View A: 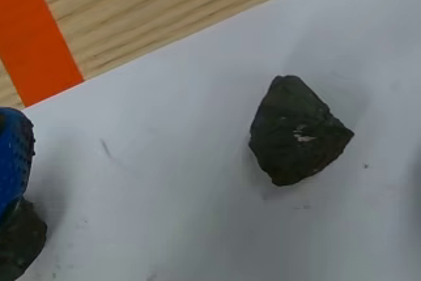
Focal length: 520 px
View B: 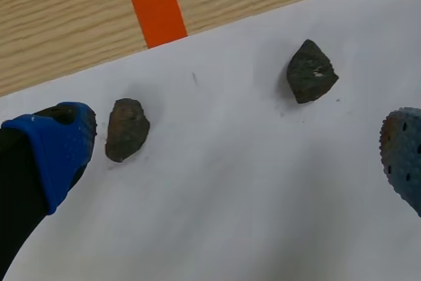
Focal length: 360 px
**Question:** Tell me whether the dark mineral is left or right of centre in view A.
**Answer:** right

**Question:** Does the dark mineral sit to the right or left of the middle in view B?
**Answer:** right

